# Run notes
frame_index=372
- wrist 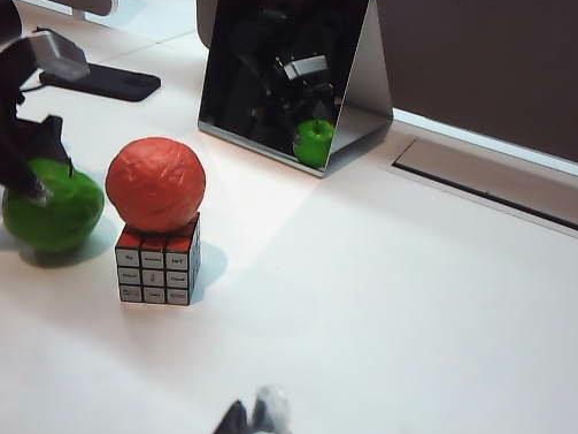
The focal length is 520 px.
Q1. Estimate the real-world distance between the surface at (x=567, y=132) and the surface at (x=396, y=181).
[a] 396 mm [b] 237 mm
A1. b

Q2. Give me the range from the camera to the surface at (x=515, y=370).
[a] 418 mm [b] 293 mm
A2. a

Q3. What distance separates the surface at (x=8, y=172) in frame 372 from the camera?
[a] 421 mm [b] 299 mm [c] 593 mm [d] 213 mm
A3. a

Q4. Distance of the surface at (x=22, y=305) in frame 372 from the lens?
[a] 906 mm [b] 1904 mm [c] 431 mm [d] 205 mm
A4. c

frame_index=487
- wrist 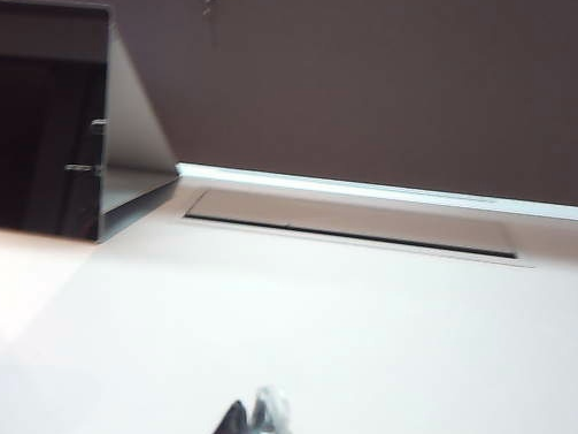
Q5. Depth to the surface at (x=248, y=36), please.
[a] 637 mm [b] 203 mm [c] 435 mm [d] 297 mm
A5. a

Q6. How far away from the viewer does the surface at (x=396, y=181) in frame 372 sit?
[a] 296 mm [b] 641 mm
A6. b

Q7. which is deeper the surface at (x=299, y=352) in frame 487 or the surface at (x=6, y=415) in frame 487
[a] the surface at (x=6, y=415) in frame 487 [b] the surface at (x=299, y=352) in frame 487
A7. b

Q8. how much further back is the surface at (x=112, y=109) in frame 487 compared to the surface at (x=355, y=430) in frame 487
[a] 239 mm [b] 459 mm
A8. a

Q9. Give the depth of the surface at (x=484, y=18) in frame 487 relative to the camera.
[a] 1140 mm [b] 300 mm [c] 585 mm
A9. c

